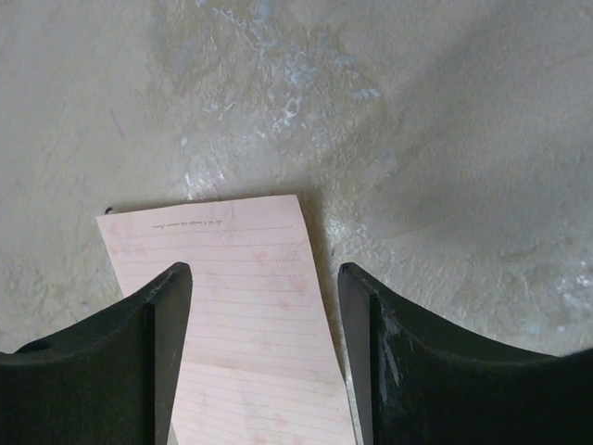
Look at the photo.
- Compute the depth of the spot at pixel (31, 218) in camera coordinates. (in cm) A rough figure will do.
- ~29 centimeters
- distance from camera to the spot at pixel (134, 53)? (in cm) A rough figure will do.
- ~20 centimeters
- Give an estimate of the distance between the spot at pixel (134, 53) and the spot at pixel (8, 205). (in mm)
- ~184 millimeters
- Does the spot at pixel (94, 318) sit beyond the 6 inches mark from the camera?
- no
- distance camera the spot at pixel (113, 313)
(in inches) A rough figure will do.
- ~4 inches
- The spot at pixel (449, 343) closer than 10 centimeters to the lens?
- yes
